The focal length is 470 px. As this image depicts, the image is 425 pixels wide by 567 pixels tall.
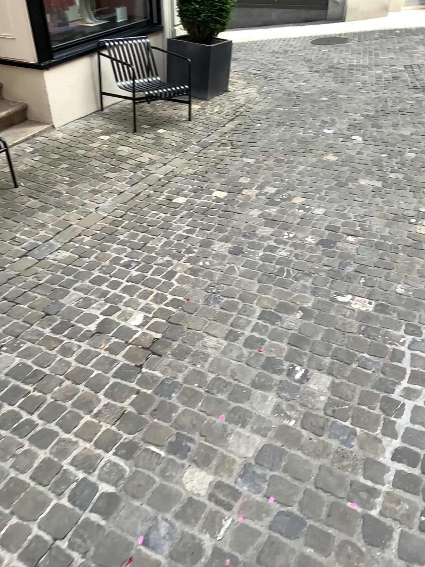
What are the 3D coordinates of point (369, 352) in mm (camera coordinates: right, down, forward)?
(702, 332, 2084)

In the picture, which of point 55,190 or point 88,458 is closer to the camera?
point 88,458

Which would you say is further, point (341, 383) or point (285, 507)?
point (341, 383)

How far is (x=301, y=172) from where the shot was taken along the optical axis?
3883 mm

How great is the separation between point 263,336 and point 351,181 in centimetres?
200

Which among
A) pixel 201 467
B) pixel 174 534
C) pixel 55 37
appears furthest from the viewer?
pixel 55 37

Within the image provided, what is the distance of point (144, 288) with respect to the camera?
2.58 meters

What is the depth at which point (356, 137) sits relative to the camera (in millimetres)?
4633

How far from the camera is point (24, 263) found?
282 centimetres

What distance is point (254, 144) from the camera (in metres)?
4.58

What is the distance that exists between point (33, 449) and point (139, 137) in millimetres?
3652

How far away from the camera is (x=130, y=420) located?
1820mm

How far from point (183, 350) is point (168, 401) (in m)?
0.31

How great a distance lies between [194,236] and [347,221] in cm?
103

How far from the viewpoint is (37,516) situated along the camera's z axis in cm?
152

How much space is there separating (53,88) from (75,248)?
2357 mm

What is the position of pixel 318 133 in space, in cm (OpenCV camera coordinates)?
(110, -148, 482)

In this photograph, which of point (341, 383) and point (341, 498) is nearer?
point (341, 498)

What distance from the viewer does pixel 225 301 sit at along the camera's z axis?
2.45 m

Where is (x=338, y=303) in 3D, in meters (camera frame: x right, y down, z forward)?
(0.65, 0.13, 2.39)

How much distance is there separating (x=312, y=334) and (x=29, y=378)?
1.28 metres

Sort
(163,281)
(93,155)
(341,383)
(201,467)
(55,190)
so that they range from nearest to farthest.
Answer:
(201,467) < (341,383) < (163,281) < (55,190) < (93,155)

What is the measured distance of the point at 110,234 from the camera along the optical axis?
10.2ft
